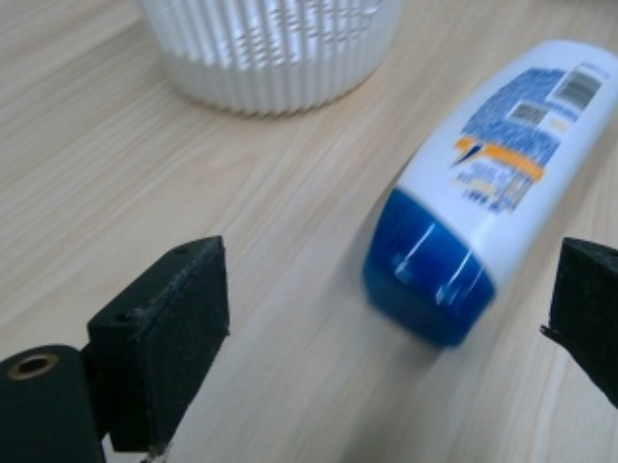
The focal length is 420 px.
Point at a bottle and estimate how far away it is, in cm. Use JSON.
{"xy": [481, 182], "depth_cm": 15.0}
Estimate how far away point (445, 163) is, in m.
0.157
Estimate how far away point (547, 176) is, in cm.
15.9
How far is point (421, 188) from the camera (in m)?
0.152
